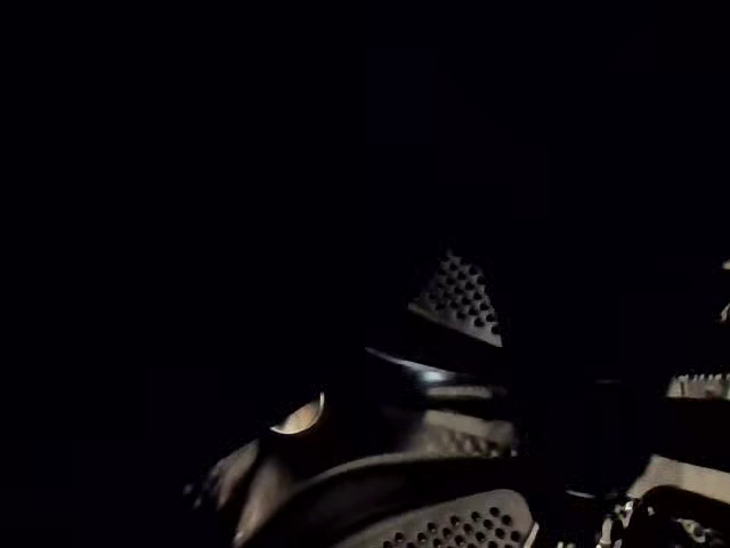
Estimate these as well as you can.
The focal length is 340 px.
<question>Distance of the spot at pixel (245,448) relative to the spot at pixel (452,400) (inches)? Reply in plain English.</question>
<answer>Just about 5.0 inches.</answer>
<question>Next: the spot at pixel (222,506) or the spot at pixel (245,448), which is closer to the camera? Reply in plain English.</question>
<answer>the spot at pixel (245,448)</answer>
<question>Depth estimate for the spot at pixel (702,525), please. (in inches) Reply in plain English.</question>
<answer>Estimated at 5.0 inches.</answer>
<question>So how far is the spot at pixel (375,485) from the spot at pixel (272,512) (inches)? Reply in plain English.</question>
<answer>It's about 2.4 inches.</answer>
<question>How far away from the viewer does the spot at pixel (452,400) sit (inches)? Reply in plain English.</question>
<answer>The spot at pixel (452,400) sits about 7.2 inches away.</answer>
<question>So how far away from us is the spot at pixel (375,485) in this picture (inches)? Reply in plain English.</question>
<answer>7.0 inches.</answer>
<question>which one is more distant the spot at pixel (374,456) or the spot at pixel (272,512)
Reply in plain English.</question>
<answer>The spot at pixel (272,512) is further.</answer>
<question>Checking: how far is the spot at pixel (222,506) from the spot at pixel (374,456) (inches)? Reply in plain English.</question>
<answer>approx 2.8 inches</answer>
